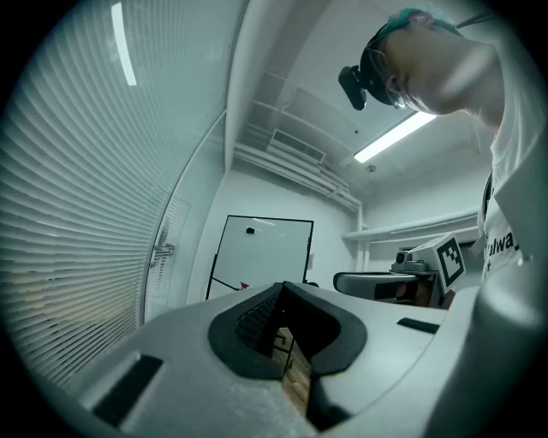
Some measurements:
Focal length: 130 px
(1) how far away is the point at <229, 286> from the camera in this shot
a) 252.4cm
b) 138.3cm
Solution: b
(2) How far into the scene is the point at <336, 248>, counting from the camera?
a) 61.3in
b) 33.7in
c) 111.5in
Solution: c
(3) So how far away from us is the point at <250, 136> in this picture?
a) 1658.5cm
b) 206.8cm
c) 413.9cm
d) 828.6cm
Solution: b
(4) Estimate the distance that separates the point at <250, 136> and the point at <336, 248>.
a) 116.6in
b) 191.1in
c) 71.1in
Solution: a
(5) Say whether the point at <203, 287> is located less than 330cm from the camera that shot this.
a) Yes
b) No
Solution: a
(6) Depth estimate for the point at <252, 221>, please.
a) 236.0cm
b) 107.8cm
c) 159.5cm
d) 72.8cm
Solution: c
